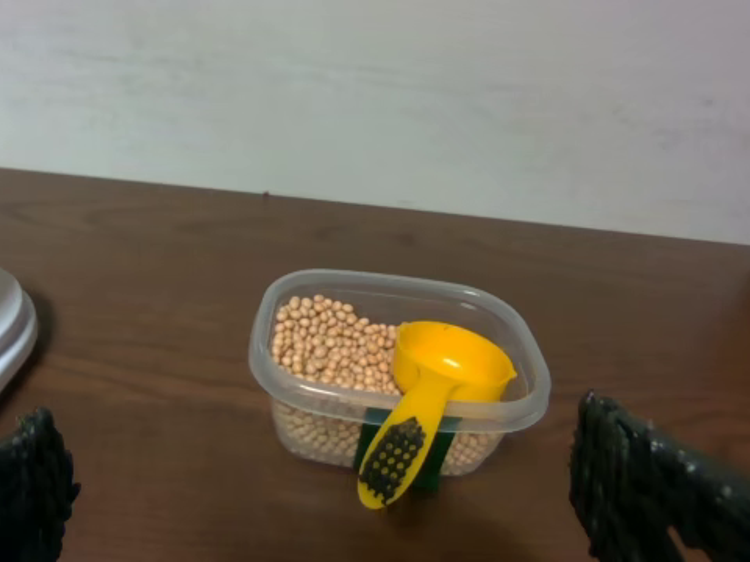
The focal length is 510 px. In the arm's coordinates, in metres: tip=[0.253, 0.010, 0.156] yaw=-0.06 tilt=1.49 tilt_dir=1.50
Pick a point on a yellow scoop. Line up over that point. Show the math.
Yellow scoop: pixel (449, 364)
Going straight down, the gripper lands: below the picture
Error right in the picture ≈ 0.086 m
Error up in the picture ≈ 0.158 m
Picture right, in the arm's axes = (cos(yaw), sin(yaw)) = (cos(-0.06), sin(-0.06)) = (0.998, -0.060)
Picture up, in the arm's axes = (-sin(yaw), cos(yaw)) = (0.060, 0.998)
Move = error right × picture right + error up × picture up = 0.086 × (0.998, -0.060) + 0.158 × (0.060, 0.998) = (0.095, 0.153) m
New position = tip + move = (0.253, 0.010) + (0.095, 0.153) = (0.348, 0.163) m
Length of the move = √(0.095² + 0.153²) = 0.180 m
Lined up already (within 0.02 m)? 0.180 ≥ 0.02, so no
